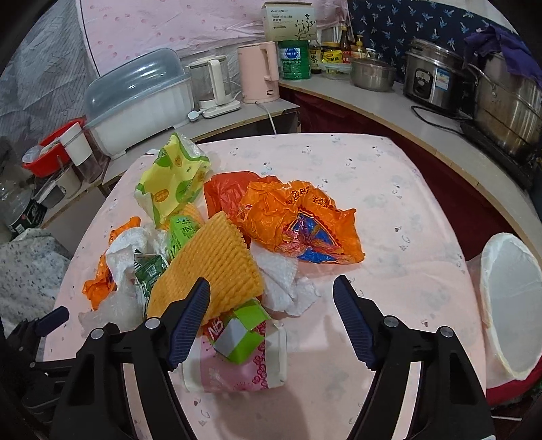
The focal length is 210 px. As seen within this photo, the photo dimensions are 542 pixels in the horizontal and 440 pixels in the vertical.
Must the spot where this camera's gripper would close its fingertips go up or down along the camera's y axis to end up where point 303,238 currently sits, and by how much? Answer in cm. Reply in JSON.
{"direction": "up", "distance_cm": 2.7}

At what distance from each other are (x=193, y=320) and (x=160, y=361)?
3.1cm

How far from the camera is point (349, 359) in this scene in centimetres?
15.8

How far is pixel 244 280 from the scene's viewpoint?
13.1cm

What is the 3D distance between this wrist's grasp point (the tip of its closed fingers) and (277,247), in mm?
55

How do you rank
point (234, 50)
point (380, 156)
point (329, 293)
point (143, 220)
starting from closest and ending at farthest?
point (329, 293)
point (143, 220)
point (380, 156)
point (234, 50)

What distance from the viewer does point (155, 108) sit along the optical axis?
20.41 inches

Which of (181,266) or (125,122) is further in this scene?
(125,122)

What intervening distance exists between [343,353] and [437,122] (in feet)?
2.127

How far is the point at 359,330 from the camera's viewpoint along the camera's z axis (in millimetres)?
75

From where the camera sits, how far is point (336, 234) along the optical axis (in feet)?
0.721

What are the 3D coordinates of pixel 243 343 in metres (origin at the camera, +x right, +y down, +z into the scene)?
(-0.021, 0.083, 0.133)

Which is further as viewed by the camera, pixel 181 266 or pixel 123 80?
pixel 123 80

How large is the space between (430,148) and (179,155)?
0.496 metres

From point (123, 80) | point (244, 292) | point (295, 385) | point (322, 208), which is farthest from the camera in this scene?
point (123, 80)

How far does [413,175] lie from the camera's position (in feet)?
1.006

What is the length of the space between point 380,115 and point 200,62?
58.4cm

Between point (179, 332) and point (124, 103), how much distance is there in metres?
0.704

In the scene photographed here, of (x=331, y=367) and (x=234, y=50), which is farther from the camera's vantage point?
(x=234, y=50)

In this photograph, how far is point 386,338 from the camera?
6.5 centimetres

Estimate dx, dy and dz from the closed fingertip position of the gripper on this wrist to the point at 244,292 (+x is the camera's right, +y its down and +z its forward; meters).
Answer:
(-0.019, 0.005, 0.000)

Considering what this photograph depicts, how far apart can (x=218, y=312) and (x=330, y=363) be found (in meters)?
0.115

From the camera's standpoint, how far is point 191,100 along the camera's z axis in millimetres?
600

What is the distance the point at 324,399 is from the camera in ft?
0.449

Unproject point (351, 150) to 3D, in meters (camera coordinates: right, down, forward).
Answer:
(0.153, -0.149, 0.367)

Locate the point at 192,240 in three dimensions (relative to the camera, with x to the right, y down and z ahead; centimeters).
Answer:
(-6.5, 1.1, 16.2)

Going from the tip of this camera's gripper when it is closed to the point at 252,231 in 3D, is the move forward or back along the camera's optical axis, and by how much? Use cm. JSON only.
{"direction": "forward", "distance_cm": 5.3}
